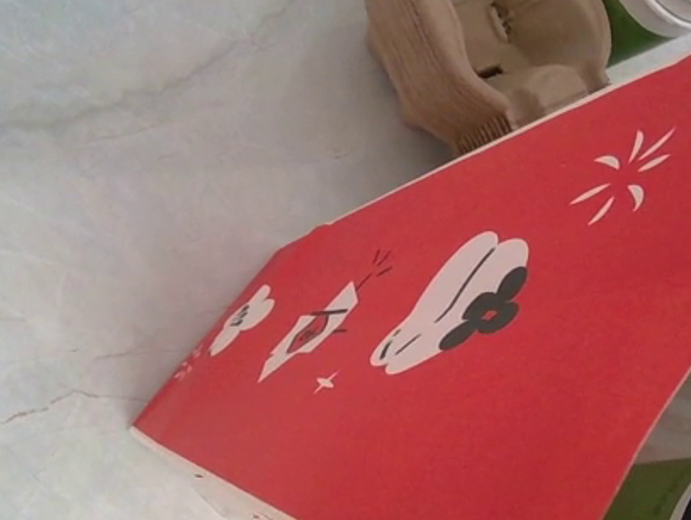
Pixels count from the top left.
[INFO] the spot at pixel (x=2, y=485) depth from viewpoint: 10.9 in
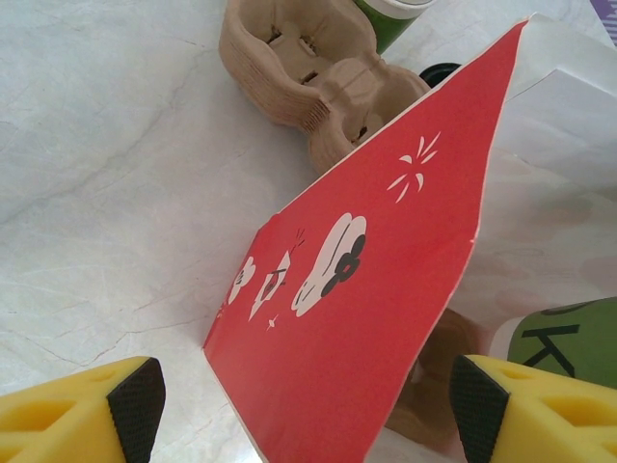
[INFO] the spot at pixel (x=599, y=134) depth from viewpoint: 4.6 in
